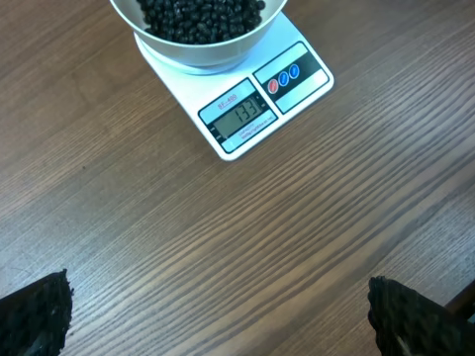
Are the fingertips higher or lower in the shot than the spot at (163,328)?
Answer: higher
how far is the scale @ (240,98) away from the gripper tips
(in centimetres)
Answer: 27
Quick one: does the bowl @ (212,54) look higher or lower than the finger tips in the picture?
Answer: higher
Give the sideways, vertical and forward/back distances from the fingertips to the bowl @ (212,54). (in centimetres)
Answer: 1 left, 5 up, 22 forward
